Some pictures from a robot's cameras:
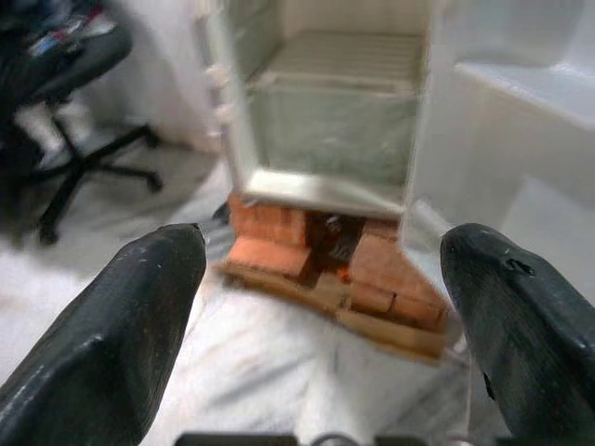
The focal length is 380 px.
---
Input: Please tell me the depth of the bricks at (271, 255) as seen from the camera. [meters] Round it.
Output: By my estimate, the bricks at (271, 255) are 0.96 m from the camera.
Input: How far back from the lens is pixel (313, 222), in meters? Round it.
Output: Pixel (313, 222) sits 0.96 m from the camera.
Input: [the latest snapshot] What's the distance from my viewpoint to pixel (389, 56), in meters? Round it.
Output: Pixel (389, 56) has a depth from the camera of 0.79 m.
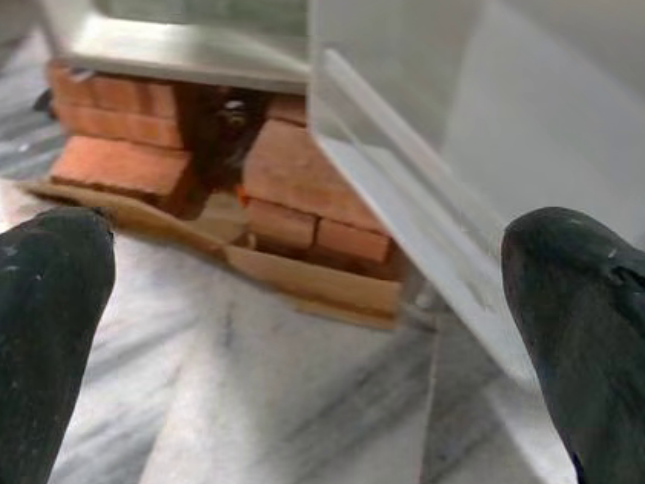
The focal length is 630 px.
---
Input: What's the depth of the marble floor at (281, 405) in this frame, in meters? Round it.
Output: The marble floor at (281, 405) has a depth from the camera of 0.80 m.
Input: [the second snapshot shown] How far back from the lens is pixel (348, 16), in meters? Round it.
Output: The distance from the camera to pixel (348, 16) is 0.53 m.
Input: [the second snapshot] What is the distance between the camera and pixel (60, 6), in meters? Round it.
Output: The distance between the camera and pixel (60, 6) comes out to 0.77 m.
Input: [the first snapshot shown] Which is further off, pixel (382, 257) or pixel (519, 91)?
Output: Ranking pixel (382, 257) and pixel (519, 91) by depth, the farther comes out as pixel (382, 257).
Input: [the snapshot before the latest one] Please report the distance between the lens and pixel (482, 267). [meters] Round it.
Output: The range from the camera to pixel (482, 267) is 0.08 m.
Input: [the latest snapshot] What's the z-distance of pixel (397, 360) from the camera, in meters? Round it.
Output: The camera depth at pixel (397, 360) is 0.84 m.
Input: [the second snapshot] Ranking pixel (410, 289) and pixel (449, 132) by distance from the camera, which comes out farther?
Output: Between pixel (410, 289) and pixel (449, 132), the more distant from the lens is pixel (410, 289).
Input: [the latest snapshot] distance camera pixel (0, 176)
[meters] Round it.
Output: From where the picture was taken, pixel (0, 176) is about 0.99 m away.
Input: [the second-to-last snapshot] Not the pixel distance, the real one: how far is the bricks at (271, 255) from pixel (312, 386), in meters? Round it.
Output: From the bricks at (271, 255) to pixel (312, 386) it is 0.33 m.
